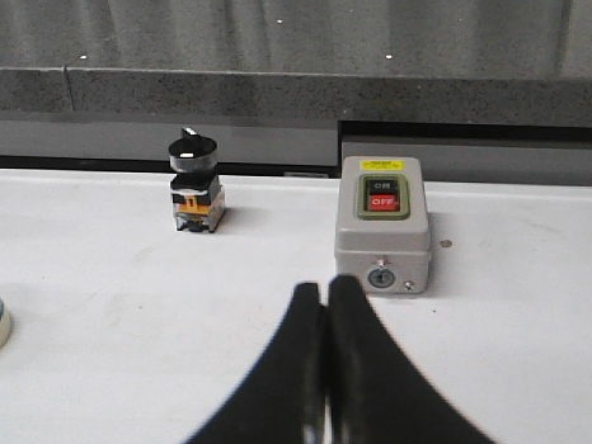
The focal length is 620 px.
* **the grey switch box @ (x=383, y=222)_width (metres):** 0.056
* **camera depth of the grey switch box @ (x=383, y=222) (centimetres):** 38.4
